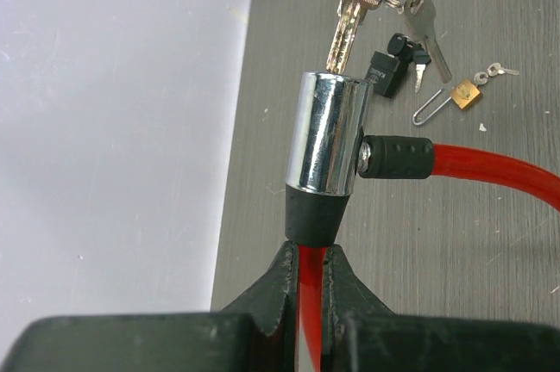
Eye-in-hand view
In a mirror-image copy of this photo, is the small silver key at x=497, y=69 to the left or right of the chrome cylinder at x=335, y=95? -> left
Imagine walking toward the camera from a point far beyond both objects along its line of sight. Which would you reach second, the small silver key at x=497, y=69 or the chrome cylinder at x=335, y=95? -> the chrome cylinder
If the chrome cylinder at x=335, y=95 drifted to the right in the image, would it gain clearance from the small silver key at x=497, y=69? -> no
